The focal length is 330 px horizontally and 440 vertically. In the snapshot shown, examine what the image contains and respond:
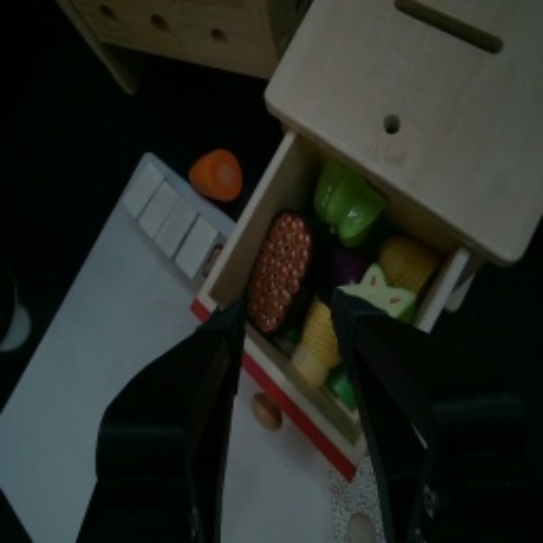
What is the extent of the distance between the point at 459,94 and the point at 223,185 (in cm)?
19.6

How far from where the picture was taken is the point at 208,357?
0.095 metres

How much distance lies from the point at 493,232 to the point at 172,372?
0.143 m

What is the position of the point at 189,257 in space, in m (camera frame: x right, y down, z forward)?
(-0.070, -0.010, 0.289)

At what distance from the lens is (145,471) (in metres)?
0.070

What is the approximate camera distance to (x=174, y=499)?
69mm

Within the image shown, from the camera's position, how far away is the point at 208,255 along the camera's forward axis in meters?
0.296

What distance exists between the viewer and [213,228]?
0.984ft

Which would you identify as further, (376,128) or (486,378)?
(376,128)

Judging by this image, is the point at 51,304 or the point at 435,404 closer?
the point at 435,404

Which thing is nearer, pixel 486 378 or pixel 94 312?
pixel 486 378

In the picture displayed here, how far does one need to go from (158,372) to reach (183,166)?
0.890 ft

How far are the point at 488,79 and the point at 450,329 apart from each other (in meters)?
0.134

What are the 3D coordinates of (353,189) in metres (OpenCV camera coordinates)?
(0.052, -0.040, 0.210)

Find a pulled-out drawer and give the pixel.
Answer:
(272, 395)

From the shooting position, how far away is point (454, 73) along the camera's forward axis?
0.166 m

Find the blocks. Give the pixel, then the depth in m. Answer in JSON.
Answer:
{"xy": [170, 213], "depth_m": 0.308}

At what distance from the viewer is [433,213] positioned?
6.20 inches

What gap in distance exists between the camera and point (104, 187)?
0.354m
